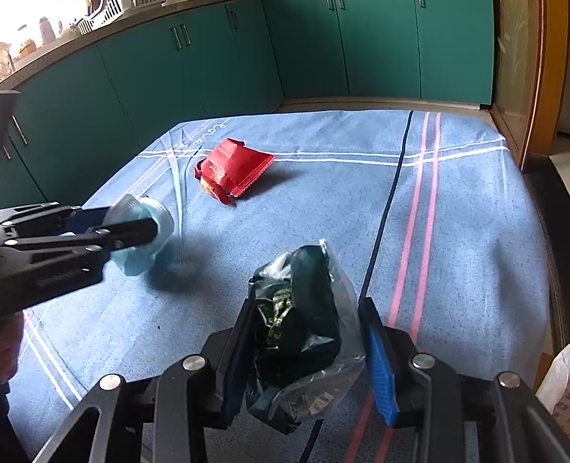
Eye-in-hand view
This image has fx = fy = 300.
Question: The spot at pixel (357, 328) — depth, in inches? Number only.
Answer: 4.1

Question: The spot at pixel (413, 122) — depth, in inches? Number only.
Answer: 11.9

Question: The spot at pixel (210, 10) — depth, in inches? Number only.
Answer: 40.2

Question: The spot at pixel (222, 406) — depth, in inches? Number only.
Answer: 2.5

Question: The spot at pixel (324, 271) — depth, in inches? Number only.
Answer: 4.1

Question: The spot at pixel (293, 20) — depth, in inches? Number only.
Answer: 54.0

